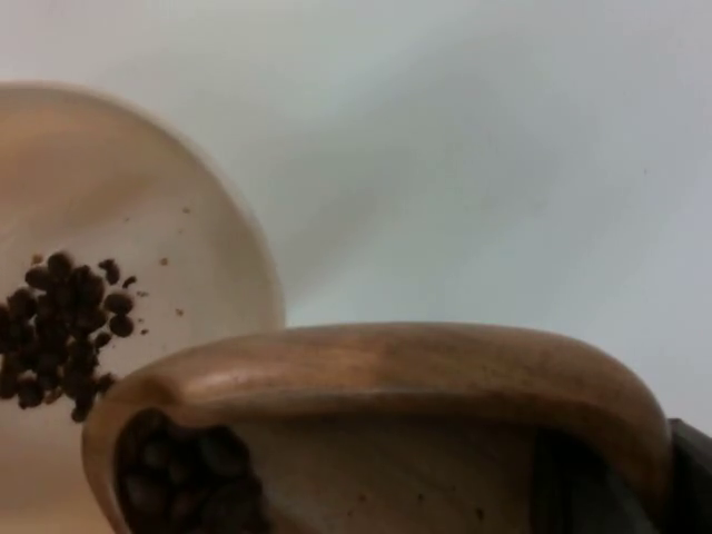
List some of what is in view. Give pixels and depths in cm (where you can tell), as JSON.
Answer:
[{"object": "poured beans", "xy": [61, 328], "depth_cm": 29.1}, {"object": "bowl", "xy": [167, 211]}, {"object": "cup", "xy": [391, 373]}]

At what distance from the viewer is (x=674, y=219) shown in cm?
36.9

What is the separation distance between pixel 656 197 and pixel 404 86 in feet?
0.49

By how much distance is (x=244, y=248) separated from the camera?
0.34 metres

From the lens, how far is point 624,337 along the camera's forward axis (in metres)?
0.36

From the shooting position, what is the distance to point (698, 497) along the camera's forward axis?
0.10 m

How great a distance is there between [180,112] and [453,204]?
14.8cm

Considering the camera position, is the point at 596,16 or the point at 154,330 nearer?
the point at 154,330

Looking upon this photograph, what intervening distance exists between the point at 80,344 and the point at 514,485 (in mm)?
215

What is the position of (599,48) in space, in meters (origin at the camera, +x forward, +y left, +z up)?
(0.368, -0.131, 0.128)

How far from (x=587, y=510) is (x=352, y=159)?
0.931ft

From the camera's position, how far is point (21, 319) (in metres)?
0.29

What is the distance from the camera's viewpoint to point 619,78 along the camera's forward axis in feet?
1.21

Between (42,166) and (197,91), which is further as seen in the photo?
(197,91)

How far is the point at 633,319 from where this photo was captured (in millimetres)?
365

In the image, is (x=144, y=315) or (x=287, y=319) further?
(x=287, y=319)

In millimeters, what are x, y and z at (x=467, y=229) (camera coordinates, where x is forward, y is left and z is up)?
(358, -60, 30)

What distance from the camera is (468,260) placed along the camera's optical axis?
358 mm
